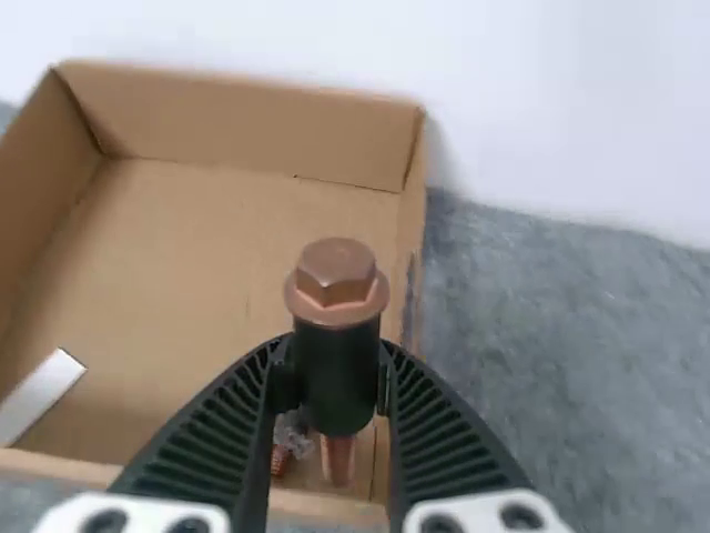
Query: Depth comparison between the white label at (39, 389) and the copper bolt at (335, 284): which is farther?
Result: The white label.
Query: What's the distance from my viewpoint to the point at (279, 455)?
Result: Approx. 225 mm.
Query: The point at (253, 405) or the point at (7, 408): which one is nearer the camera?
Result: The point at (253, 405).
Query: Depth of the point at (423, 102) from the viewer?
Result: Approx. 269 mm.
